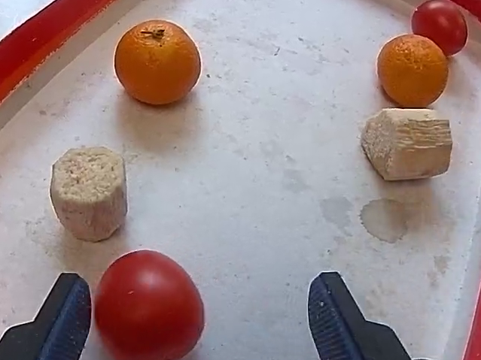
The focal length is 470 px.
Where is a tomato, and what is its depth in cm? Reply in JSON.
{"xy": [147, 301], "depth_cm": 11.8}
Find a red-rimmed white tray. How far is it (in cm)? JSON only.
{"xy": [252, 183], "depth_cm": 17.5}
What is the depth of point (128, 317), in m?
0.116
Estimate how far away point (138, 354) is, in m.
0.117
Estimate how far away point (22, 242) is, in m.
0.153
